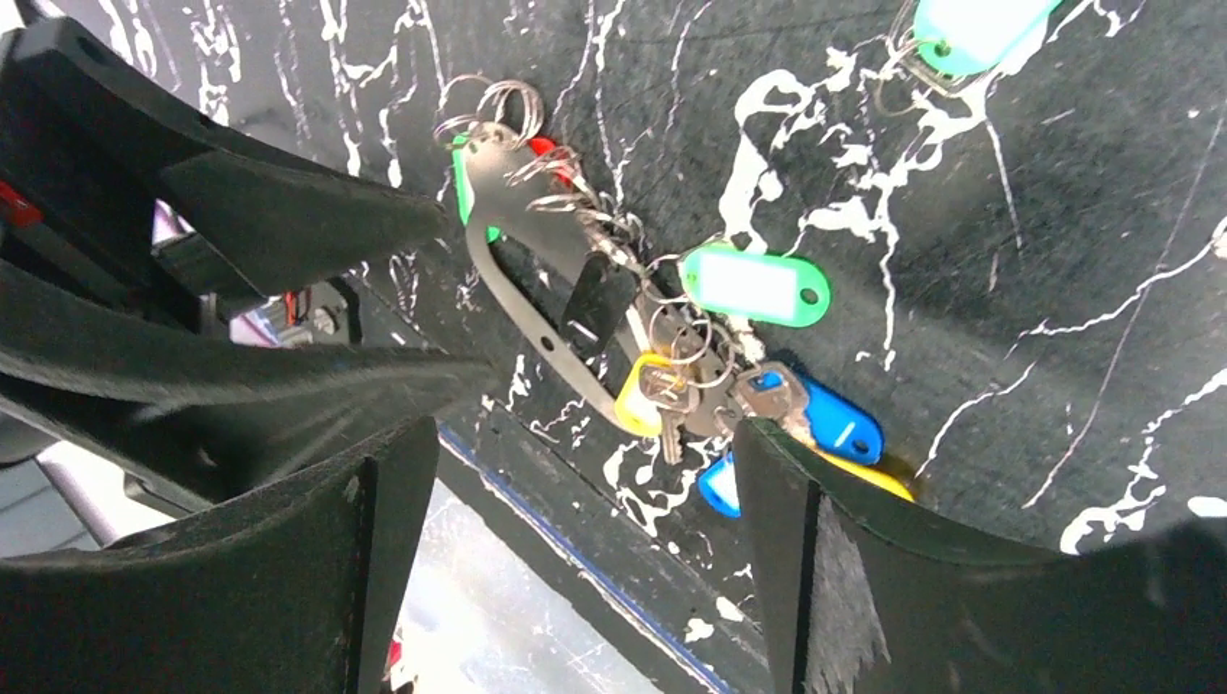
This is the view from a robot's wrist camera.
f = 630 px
Prompt: How far should the jaws open to grab the green-tagged key near [760, 288], in millimetres?
Response: 20 mm

Prompt: Check the length of the green-tagged key near [760, 288]. Measure in millimetres.
Response: 49 mm

